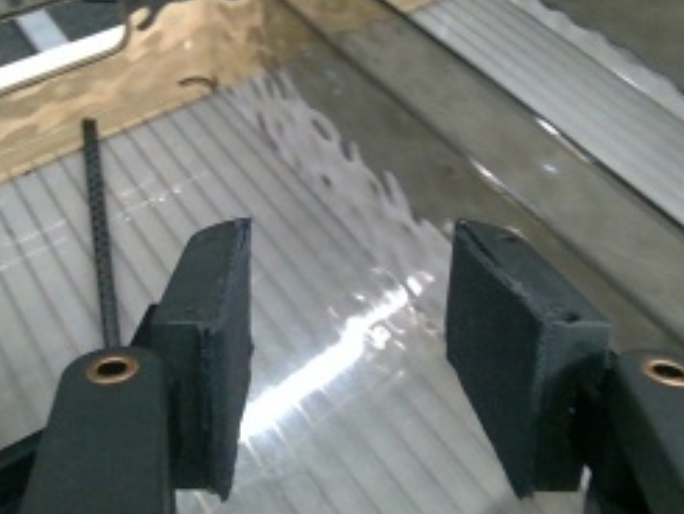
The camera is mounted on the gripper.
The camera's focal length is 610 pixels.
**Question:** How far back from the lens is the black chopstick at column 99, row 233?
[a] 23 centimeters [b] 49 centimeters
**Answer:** a

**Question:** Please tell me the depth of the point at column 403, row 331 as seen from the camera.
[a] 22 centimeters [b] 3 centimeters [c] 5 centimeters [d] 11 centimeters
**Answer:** a

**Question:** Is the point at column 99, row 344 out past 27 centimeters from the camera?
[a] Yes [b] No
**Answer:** b

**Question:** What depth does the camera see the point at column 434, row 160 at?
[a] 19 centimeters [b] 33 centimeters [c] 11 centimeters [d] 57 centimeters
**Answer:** a

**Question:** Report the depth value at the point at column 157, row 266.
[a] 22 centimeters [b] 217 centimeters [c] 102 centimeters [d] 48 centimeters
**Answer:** a

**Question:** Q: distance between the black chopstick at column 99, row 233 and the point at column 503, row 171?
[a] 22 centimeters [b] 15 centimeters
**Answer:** b

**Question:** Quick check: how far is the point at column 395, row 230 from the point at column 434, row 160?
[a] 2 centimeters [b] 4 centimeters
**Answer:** b

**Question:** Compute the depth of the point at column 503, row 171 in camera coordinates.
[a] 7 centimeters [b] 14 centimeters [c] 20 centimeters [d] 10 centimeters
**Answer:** c

